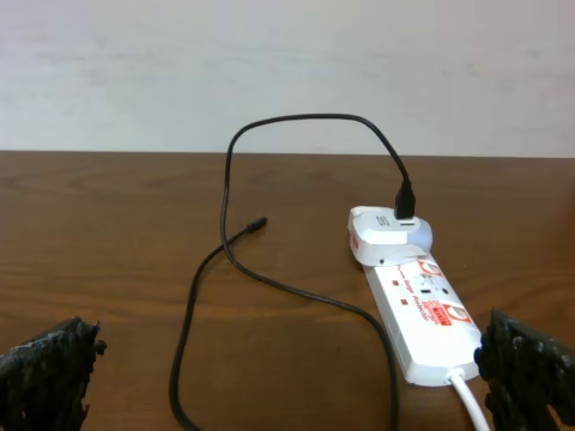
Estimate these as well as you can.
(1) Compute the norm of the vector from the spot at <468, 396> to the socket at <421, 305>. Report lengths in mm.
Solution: 72 mm
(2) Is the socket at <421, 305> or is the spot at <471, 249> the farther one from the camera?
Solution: the spot at <471, 249>
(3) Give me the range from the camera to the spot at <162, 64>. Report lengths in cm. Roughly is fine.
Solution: 53 cm
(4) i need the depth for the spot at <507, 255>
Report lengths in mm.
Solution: 408 mm
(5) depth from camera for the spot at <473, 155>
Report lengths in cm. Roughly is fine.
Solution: 63 cm
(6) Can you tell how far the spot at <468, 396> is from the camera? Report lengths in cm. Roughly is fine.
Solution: 25 cm
